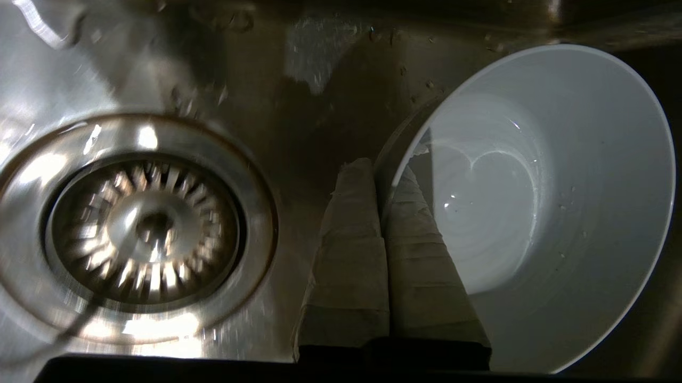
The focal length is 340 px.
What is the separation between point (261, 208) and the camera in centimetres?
22.9

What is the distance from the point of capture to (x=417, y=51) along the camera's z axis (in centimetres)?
24.7

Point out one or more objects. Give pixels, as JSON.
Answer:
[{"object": "pale bowl", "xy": [532, 213]}]

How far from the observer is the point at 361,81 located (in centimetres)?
23.9

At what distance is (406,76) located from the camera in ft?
0.811

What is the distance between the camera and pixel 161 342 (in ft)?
0.715

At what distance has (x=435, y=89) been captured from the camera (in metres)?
0.242
